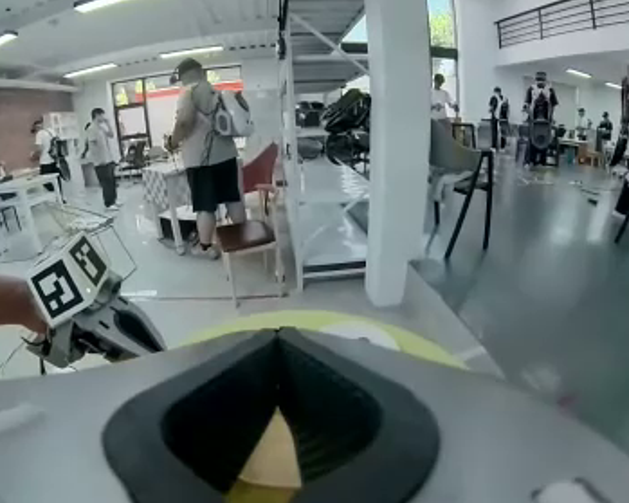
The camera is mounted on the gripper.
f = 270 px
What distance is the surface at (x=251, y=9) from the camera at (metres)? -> ~2.888 m
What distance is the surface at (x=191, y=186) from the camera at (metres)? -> ~1.892 m
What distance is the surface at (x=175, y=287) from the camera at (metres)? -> ~1.830 m
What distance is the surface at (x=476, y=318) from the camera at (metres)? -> ~1.125 m
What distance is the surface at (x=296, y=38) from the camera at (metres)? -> ~1.949 m
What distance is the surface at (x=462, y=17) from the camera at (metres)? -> ~4.762 m
